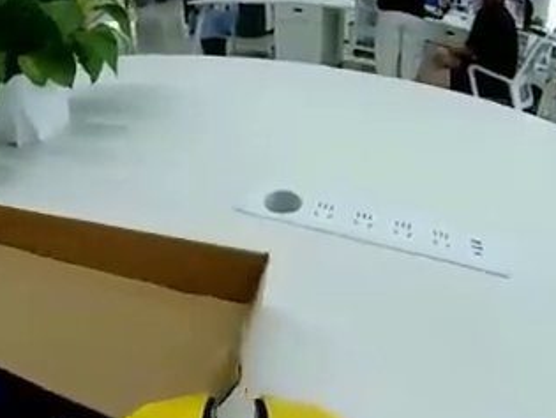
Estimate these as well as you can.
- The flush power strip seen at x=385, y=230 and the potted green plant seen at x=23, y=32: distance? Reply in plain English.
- Around 0.526 meters.
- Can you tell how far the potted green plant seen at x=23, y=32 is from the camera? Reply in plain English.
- It's roughly 0.385 meters from the lens.
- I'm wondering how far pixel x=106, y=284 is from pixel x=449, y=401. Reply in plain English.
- Somewhere around 0.265 meters.
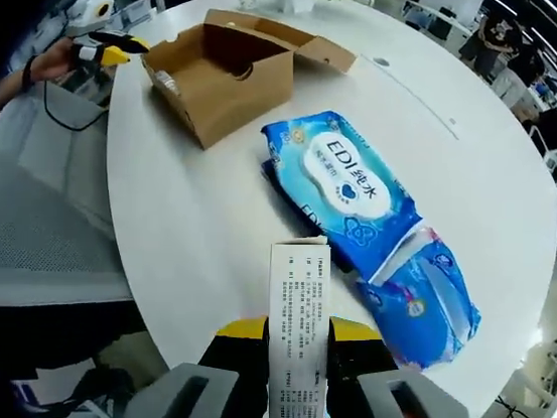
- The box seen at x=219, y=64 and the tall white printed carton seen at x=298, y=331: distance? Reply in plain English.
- Around 0.462 meters.
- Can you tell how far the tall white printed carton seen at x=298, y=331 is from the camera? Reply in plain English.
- It's roughly 0.081 meters from the lens.
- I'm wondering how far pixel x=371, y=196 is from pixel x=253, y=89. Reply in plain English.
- Somewhere around 0.190 meters.
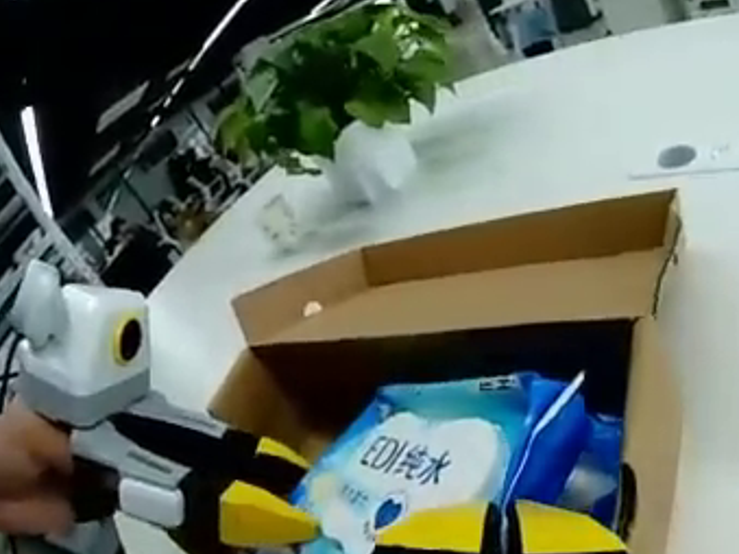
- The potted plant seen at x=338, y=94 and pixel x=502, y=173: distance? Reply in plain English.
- Around 0.244 meters.
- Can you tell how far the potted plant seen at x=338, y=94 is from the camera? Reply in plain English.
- It's roughly 0.588 meters from the lens.
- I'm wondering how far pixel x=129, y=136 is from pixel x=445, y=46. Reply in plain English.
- Somewhere around 6.325 meters.
